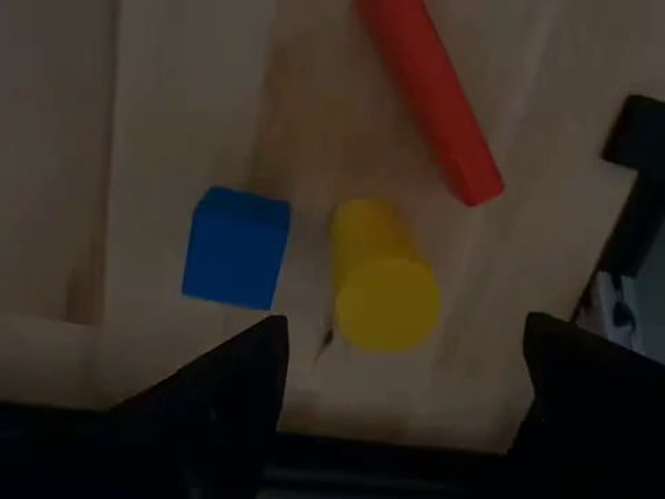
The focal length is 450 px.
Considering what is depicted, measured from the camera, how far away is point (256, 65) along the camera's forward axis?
0.15 m

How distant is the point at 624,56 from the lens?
15.0 centimetres

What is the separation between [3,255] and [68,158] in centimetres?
4.6

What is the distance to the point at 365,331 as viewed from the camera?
0.390ft

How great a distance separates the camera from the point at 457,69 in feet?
0.49

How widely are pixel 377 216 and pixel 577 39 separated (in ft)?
0.31

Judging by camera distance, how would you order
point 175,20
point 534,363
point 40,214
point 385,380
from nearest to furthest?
1. point 534,363
2. point 175,20
3. point 40,214
4. point 385,380

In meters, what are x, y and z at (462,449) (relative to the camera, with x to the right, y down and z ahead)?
(0.065, 0.101, 0.220)

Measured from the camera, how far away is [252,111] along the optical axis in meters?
0.15

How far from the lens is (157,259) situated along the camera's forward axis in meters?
0.17

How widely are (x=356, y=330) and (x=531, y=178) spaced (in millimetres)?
98

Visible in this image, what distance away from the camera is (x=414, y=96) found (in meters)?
0.13

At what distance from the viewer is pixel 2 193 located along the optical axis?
161mm

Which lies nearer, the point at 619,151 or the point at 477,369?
the point at 619,151

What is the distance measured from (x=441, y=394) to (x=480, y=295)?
53 millimetres

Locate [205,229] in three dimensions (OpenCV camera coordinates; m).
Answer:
(-0.038, -0.006, 0.138)

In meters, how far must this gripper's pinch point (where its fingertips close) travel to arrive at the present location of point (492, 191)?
0.06

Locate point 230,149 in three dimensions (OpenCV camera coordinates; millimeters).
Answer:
(-35, -35, 158)

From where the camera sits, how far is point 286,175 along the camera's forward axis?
0.534 feet

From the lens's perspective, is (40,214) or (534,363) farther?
(40,214)

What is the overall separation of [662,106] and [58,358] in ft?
0.82

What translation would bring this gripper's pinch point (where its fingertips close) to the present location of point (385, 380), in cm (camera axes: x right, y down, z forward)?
(0.5, 3.9, 9.3)

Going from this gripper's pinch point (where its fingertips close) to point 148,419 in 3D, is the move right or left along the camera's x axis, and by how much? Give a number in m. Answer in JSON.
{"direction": "left", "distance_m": 0.042}

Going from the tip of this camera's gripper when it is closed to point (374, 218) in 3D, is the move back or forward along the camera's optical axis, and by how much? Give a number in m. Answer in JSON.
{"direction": "forward", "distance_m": 0.036}

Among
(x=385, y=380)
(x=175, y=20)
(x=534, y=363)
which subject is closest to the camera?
(x=534, y=363)

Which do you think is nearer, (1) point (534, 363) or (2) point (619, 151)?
(1) point (534, 363)

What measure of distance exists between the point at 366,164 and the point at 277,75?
4.2cm
